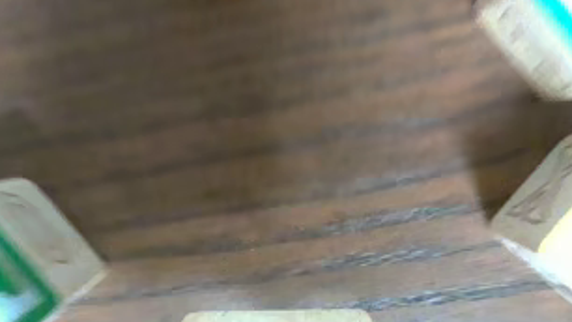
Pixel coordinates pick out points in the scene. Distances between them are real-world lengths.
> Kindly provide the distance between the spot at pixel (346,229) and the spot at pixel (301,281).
1.7 cm.
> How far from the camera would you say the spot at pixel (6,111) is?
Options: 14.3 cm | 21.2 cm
14.3 cm
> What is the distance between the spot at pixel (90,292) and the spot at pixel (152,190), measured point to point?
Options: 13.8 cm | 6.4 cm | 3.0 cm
3.0 cm
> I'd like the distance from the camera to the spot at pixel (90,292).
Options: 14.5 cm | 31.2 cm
14.5 cm
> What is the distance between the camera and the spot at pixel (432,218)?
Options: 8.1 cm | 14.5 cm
14.5 cm
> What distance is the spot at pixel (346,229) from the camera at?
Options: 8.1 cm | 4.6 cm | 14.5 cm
14.5 cm
